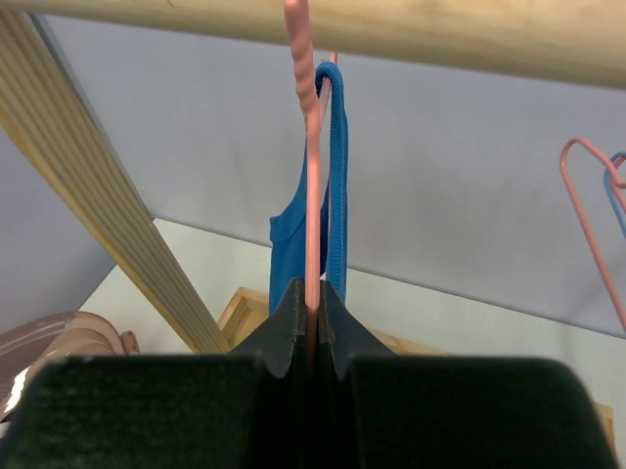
Which of the two, the point at 145,62 or the point at 454,75, is further from the camera?
Answer:
The point at 145,62
What's the z-distance of the point at 356,24 from the camera?
Answer:
14 centimetres
Could you estimate how far the point at 414,259 is from the camera?
Answer:
66 centimetres
camera to the point at 255,144 distance pls
Answer:
58 centimetres
How far do you reckon the point at 454,75 is from the point at 414,259?
Answer:
33 centimetres
What's the distance to the point at 380,330 from the camera position?
Answer:
65 centimetres
Depth of the point at 141,346 from the viewer?
Answer:
65 centimetres
